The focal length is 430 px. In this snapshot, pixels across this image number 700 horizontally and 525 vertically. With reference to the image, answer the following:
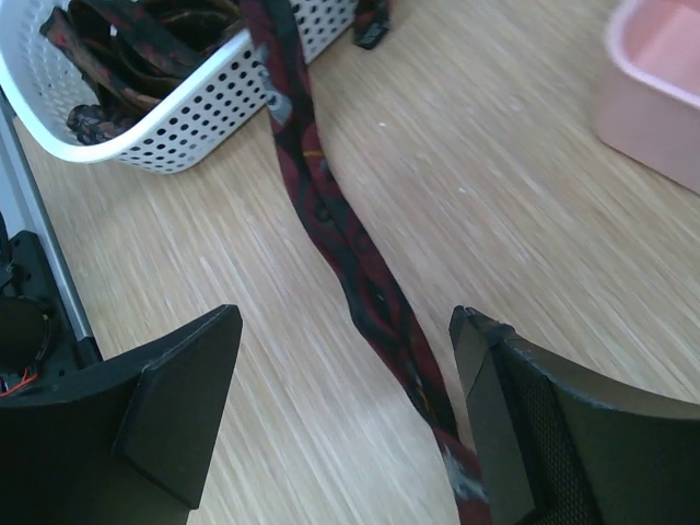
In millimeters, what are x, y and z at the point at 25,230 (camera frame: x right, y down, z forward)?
(-310, -30, 403)

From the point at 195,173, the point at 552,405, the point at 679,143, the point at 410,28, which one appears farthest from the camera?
the point at 195,173

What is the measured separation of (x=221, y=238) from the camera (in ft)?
1.136

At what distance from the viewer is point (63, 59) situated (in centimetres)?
38.3

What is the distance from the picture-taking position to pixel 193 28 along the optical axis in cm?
35.2

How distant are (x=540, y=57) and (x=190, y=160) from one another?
27.8cm

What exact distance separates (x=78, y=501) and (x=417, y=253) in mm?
252

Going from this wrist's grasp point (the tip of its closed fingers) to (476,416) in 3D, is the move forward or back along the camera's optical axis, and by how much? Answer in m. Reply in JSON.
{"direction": "back", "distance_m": 0.024}

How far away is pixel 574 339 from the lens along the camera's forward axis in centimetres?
25.9

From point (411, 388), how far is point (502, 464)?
0.549 ft

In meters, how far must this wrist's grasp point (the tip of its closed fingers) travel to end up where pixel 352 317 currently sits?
0.140

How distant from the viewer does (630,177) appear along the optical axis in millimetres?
270

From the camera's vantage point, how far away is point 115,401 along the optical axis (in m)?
0.072

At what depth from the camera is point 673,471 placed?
2.07 inches

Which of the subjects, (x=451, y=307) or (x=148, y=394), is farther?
(x=451, y=307)

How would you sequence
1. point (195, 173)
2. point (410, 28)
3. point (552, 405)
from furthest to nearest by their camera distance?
point (195, 173), point (410, 28), point (552, 405)

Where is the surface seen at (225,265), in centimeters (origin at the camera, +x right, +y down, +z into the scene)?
(-10.0, 0.2, 34.0)

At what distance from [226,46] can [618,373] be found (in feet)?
1.027

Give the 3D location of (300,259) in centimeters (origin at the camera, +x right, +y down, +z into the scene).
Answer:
(-3.9, -0.2, 32.3)

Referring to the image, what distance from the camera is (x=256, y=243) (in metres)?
0.336

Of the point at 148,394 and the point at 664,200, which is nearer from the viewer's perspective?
the point at 148,394

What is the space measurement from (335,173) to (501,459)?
0.259 m

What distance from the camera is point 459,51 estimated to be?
0.324m

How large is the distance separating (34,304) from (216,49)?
0.258 meters

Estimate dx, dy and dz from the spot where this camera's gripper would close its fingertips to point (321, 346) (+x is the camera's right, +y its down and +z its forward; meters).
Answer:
(-0.019, 0.041, 0.154)

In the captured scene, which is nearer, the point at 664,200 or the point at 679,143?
the point at 679,143

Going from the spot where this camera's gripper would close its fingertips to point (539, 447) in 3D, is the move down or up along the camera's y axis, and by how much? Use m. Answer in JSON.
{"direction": "down", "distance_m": 0.019}
